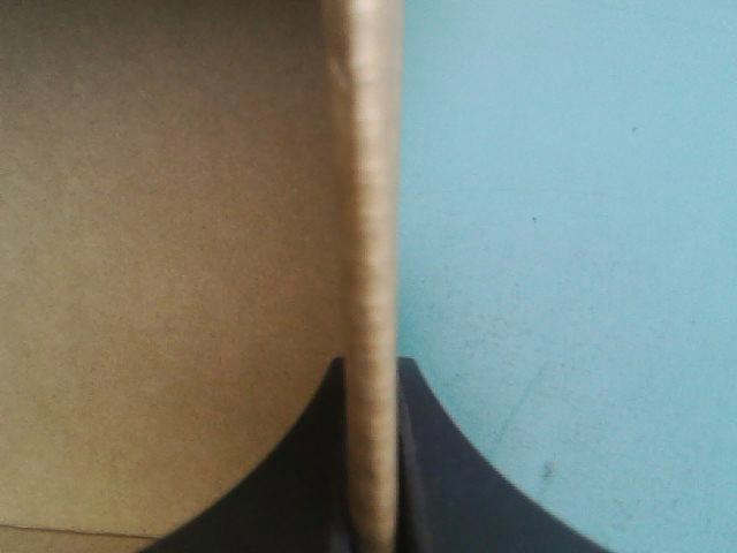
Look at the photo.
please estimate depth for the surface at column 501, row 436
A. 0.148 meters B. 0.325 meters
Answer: B.
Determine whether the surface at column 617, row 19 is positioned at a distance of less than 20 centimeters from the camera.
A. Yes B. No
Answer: B.
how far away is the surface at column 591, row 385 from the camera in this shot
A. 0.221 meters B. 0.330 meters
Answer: B.
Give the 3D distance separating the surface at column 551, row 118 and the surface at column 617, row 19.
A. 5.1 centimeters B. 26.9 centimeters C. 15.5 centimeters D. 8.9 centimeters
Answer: D.
